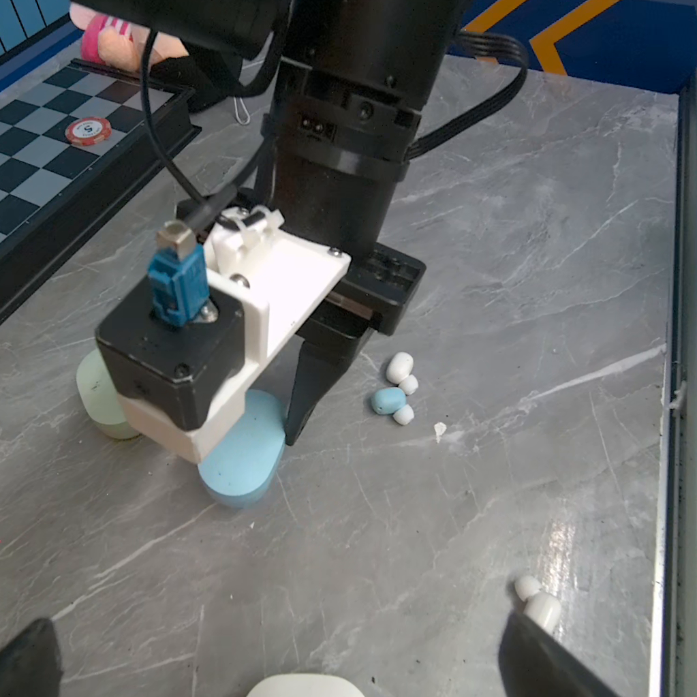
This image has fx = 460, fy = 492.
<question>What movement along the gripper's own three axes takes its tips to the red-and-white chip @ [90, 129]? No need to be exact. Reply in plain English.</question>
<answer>To touch the red-and-white chip @ [90, 129], the robot must shift its gripper 16 centimetres to the left, 9 centimetres up and 40 centimetres forward.</answer>
